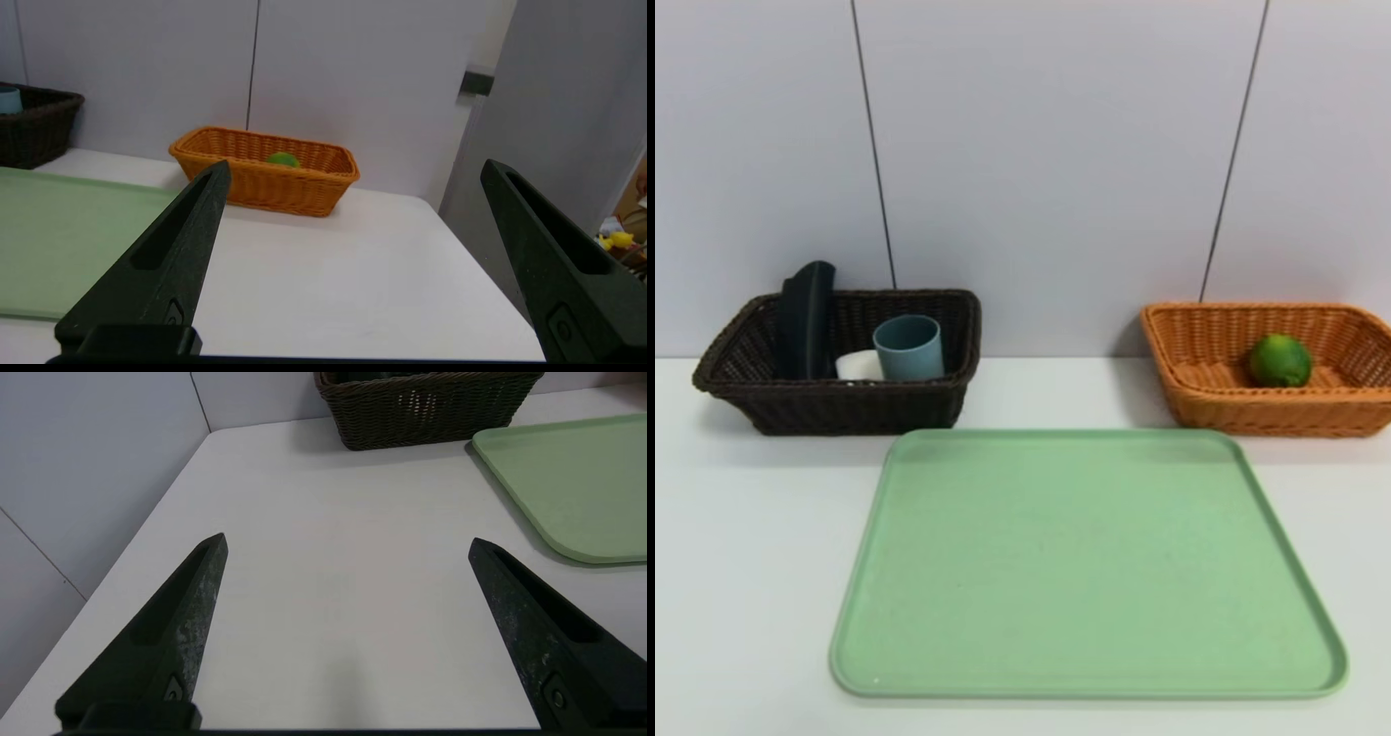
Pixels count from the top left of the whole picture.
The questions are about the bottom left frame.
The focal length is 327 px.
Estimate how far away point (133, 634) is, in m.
0.076
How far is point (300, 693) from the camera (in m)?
0.214
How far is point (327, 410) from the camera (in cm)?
60.2
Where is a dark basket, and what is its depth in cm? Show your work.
Position in the image: (424, 413)
Edges: (330, 410), (515, 410)
Apparent size = 515 − 330 = 185 px
Actual size ≈ 24.8 cm
Depth = focal length × actual size ÷ apparent size = 327 × 24.8 ÷ 185 = 43.8 cm
